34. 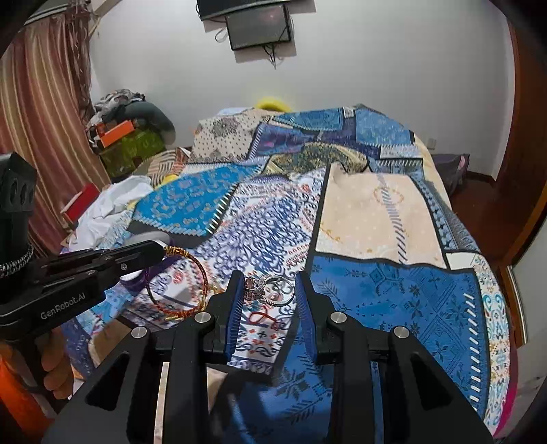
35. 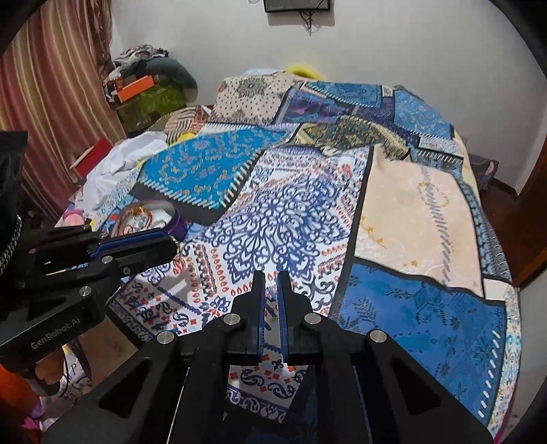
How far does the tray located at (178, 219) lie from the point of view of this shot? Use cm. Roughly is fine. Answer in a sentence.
The tray located at (178, 219) has a depth from the camera of 23 centimeters.

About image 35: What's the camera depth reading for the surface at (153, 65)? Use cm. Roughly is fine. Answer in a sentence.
From the lens, the surface at (153, 65) is about 104 centimeters away.

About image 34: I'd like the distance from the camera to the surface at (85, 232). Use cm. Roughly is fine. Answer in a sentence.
From the look of it, the surface at (85, 232) is 64 centimeters from the camera.

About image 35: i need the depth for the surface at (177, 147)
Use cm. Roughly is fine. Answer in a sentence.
Along the camera's viewing axis, the surface at (177, 147) is 36 centimeters out.

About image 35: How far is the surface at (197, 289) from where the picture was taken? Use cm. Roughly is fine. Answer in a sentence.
From the look of it, the surface at (197, 289) is 16 centimeters from the camera.

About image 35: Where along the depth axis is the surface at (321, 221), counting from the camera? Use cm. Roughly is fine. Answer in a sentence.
The picture puts the surface at (321, 221) at a depth of 19 centimeters.

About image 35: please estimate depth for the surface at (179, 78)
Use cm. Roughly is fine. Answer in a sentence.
The estimated depth of the surface at (179, 78) from the camera is 125 centimeters.

